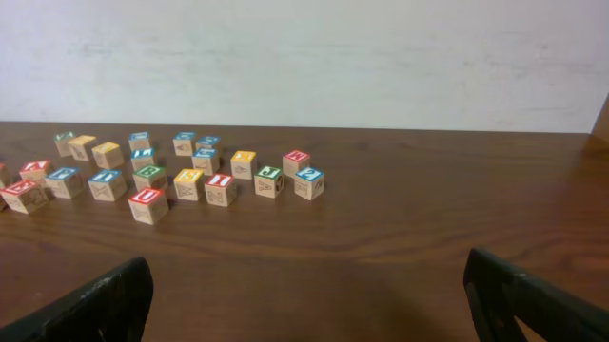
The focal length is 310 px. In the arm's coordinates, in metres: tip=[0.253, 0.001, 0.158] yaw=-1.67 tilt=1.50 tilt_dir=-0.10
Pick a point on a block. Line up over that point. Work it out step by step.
Block: at (148, 204)
Spot straight below the gripper: below the picture
Gap right in the picture ≈ -0.176 m
Gap up in the picture ≈ 0.223 m
Picture right, in the arm's axes = (cos(yaw), sin(yaw)) = (cos(-1.67), sin(-1.67)) = (-0.099, -0.995)
Picture up, in the arm's axes = (-sin(yaw), cos(yaw)) = (0.995, -0.099)
Move = gap right · picture right + gap up · picture up = -0.176 · (-0.099, -0.995) + 0.223 · (0.995, -0.099) = (0.239, 0.153) m
Target = tip + move = (0.253, 0.001) + (0.239, 0.153) = (0.492, 0.154) m
Length of the move = √(0.239² + 0.153²) = 0.284 m
Already lined up (within 0.02 m)? 0.284 ≥ 0.02, so no
